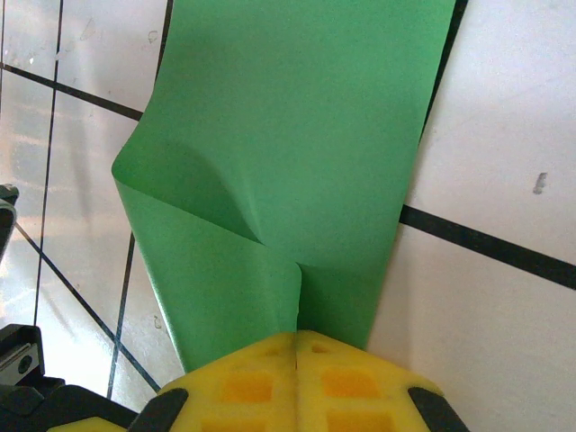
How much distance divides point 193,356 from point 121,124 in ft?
0.33

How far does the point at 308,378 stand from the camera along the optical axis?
6.6 centimetres

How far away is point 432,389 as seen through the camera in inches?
2.69

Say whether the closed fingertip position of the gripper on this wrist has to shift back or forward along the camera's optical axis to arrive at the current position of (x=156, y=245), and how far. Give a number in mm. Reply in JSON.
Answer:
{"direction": "forward", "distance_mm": 35}

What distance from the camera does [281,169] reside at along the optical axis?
0.09m

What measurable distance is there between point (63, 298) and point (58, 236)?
0.04 meters

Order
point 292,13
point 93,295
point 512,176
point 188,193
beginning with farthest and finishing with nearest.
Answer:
point 93,295
point 188,193
point 292,13
point 512,176

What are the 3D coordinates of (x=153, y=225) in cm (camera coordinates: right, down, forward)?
(-4.9, 0.2, 12.9)

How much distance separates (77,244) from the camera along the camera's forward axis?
0.18 m

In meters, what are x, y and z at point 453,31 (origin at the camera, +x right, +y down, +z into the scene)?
(0.032, -0.037, 0.069)

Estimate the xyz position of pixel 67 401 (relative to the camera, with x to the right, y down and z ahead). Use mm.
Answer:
(-62, 52, 100)

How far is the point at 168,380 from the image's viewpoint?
0.447ft

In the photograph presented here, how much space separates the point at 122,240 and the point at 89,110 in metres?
0.07

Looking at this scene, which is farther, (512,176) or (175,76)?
(175,76)

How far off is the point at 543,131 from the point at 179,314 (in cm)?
11.3

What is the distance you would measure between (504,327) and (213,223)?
0.264 feet

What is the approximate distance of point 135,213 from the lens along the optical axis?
0.448 ft

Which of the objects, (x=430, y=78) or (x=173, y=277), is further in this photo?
(x=173, y=277)

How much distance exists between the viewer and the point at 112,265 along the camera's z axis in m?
0.16

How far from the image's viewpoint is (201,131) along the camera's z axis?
11.3 cm

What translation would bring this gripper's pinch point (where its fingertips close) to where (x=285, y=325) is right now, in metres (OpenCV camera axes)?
(-0.003, -0.006, 0.002)

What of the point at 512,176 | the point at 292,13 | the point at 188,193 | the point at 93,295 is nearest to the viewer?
the point at 512,176

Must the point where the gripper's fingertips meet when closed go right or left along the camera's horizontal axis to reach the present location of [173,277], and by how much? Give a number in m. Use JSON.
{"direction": "left", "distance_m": 0.042}

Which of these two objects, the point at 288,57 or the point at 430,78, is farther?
the point at 288,57

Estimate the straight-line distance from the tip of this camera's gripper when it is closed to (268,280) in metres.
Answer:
0.02

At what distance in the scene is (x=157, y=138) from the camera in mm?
129

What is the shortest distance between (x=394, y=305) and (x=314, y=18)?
71mm
